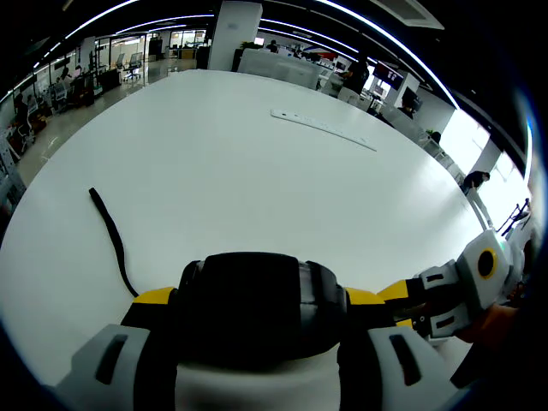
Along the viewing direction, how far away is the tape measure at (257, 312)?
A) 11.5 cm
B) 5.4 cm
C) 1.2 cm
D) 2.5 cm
B
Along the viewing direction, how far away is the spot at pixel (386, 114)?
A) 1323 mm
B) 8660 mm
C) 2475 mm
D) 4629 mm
A
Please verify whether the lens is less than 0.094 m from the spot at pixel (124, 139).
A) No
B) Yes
A
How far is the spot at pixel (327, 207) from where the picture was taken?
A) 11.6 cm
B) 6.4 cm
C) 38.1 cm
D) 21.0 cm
D
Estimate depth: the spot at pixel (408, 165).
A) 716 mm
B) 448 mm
B
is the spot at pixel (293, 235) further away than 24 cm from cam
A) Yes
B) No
B
